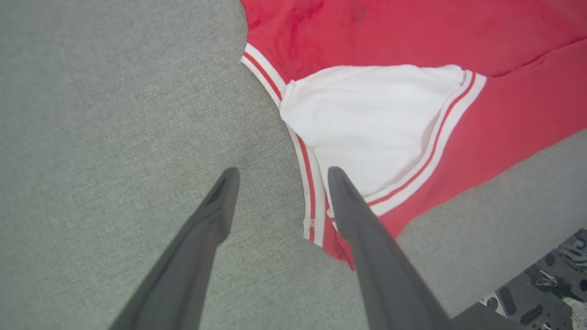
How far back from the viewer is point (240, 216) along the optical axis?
0.568 ft

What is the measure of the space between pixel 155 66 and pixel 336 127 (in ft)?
0.51

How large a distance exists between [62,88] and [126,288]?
0.559ft

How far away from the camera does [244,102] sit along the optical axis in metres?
0.18

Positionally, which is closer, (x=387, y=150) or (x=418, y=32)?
(x=387, y=150)

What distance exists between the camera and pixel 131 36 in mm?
182

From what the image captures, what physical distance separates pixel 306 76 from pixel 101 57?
0.17m

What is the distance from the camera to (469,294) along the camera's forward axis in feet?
0.65

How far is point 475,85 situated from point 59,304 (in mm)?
380

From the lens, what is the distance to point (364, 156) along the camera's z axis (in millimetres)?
169

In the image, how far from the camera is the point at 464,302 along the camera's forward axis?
7.83 inches

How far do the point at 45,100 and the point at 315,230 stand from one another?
0.808ft

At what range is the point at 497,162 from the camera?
0.18 m

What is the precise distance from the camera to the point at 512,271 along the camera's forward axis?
0.20m

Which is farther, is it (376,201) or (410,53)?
(410,53)

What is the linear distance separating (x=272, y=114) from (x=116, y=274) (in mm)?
173

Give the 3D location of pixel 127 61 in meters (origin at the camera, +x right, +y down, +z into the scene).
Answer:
(-0.136, -0.079, 0.179)

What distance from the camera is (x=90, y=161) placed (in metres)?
0.17

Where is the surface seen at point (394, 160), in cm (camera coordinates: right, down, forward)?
(7.7, 0.2, 16.9)

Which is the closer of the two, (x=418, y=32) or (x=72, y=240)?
(x=72, y=240)

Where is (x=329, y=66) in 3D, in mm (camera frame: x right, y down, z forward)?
(31, -75, 182)
